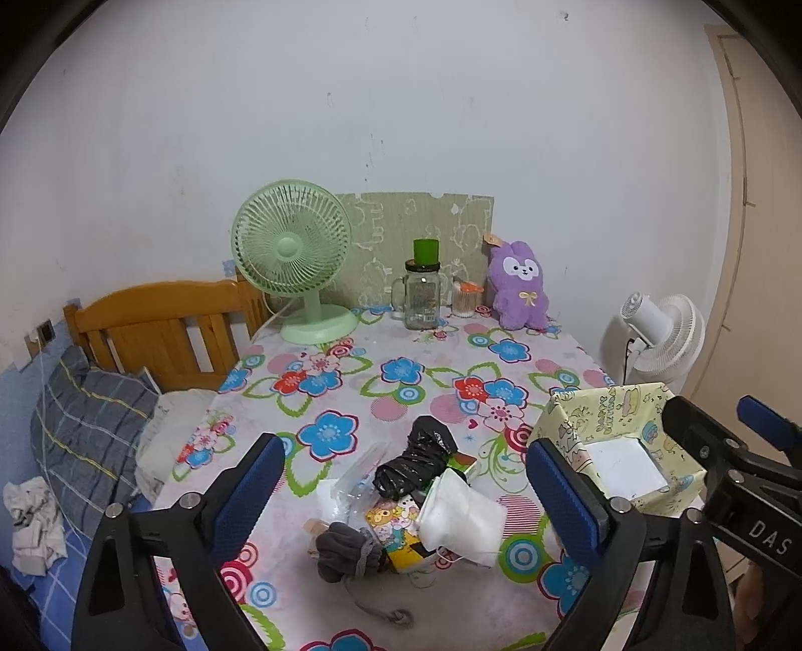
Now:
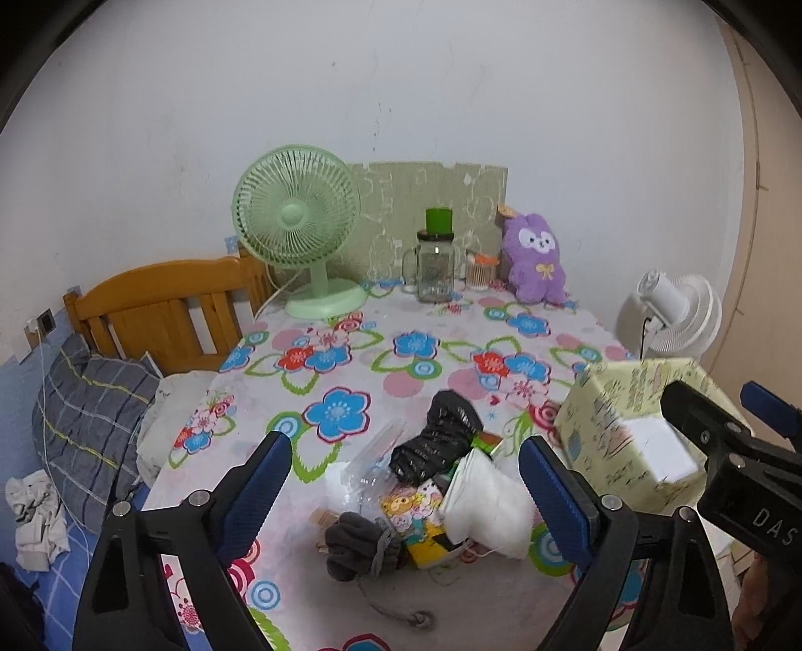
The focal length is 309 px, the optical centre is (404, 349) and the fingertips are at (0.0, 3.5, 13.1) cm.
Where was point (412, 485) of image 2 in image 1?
[392, 500]
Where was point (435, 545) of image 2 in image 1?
[412, 552]
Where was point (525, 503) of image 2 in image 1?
[494, 516]
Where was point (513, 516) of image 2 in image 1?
[482, 528]
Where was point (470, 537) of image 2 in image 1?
[443, 545]
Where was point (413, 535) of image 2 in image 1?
[393, 543]
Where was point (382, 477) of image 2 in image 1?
[366, 492]
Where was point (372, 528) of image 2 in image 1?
[357, 536]
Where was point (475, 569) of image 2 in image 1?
[449, 574]
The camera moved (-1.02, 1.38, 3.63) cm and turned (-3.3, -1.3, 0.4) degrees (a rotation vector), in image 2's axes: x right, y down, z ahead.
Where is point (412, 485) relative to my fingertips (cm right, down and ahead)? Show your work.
Match in image 1: (392, 500)
Lens distortion: too large to triangulate
Depth by eye ~ 24.7 cm
Right of the camera ~ 0.7 cm
Down from the camera ~ 11.7 cm
From the fingertips = (right, down, depth) - fingertips = (0.7, 11.7, 24.7) - (0.0, 3.5, 13.1) = (0.7, 8.2, 11.6) cm
Between the fingers? no
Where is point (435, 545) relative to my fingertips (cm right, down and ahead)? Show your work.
Match in image 1: (412, 552)
Lens distortion: too large to triangulate
Depth by eye ~ 20.0 cm
Right of the camera ~ 2.4 cm
Down from the camera ~ 14.9 cm
From the fingertips = (right, down, depth) - fingertips = (2.4, 14.9, 20.0) - (0.0, 3.5, 13.1) = (2.4, 11.4, 6.9) cm
Between the fingers? no
